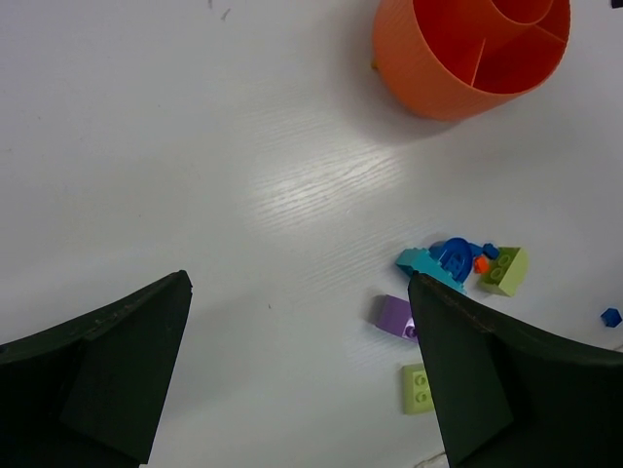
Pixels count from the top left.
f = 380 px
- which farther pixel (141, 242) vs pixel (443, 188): Pixel (443, 188)
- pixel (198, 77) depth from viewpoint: 33 cm
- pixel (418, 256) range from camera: 35 cm
